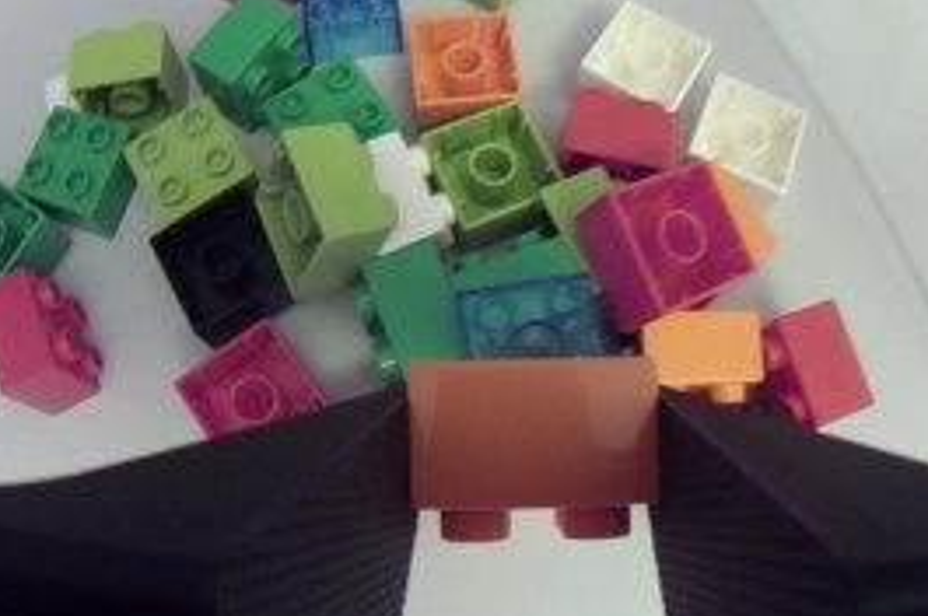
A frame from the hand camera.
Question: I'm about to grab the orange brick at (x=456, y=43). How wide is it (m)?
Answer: 0.034 m wide.

